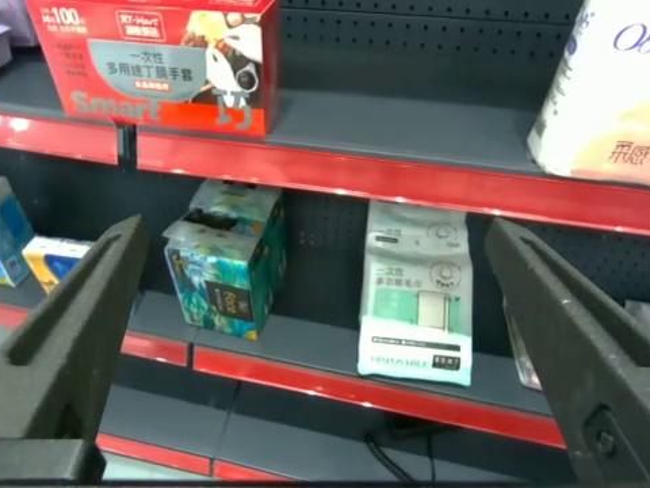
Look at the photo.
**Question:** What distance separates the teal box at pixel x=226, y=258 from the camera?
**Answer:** 0.597 m

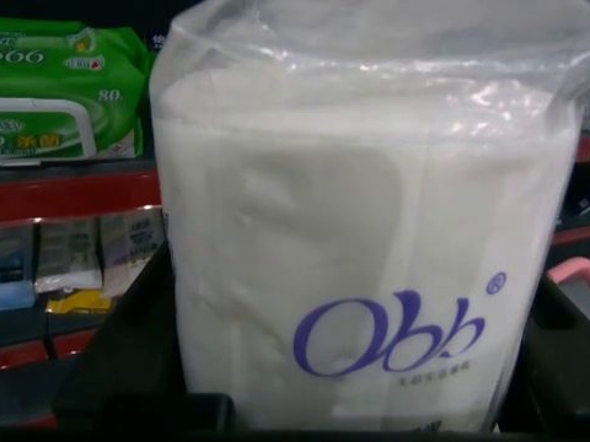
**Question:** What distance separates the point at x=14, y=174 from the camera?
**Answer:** 0.338 m

